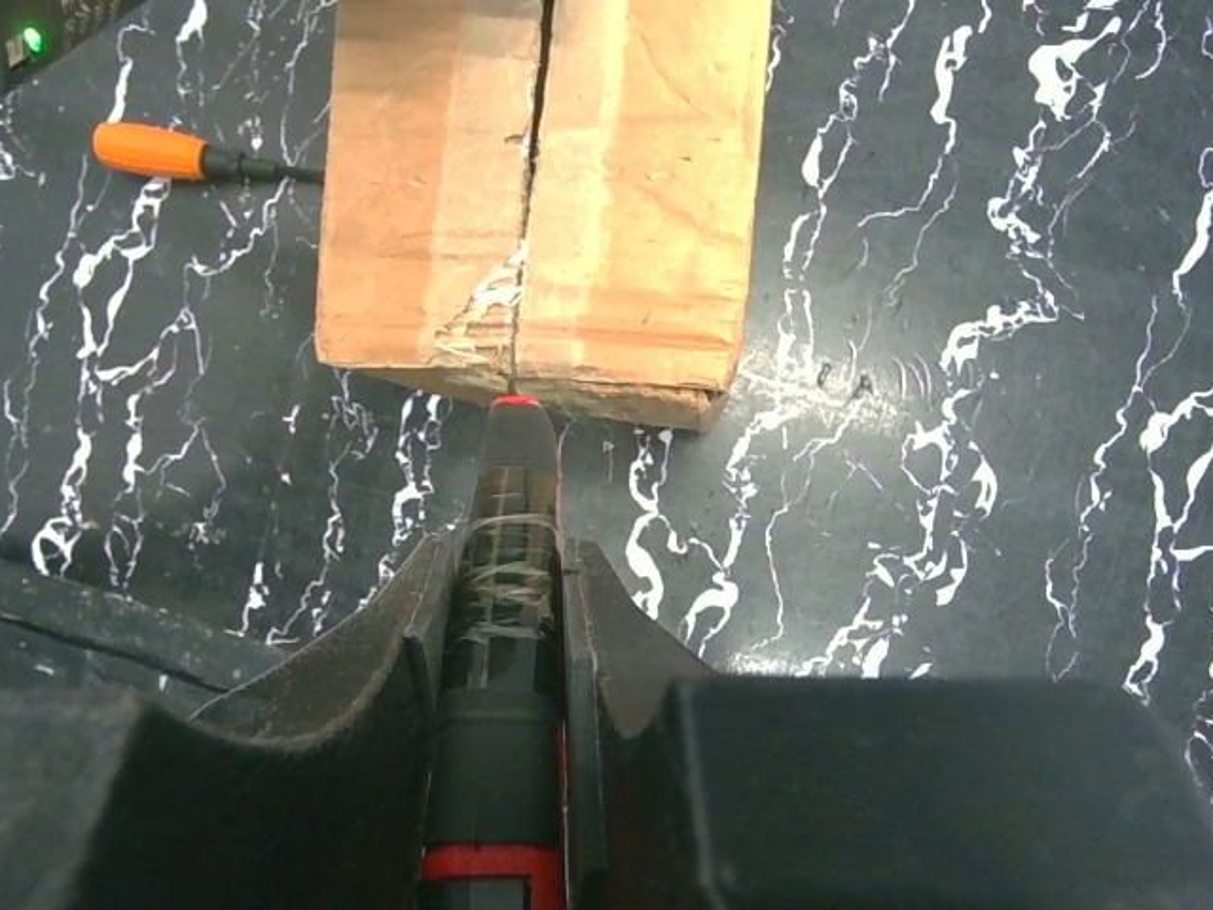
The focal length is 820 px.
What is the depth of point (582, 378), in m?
0.244
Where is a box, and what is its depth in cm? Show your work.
Position in the image: (539, 266)
Edges: (326, 189), (754, 217)
Size in the image = √((754 - 326)² + (217 - 189)²) = 429 px
Physical size ≈ 13.1 cm
Distance = focal length · physical size / size in the image = 820 · 13.1 / 429 = 25.0 cm
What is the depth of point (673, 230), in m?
0.236
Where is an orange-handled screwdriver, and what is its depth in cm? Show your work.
Position in the image: (143, 150)
Edges: (93, 139), (282, 179)
Size in the image = √((282 - 93)² + (179 - 139)²) = 193 px
Physical size ≈ 10.7 cm
Distance = focal length · physical size / size in the image = 820 · 10.7 / 193 = 45.5 cm
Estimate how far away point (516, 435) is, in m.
0.179
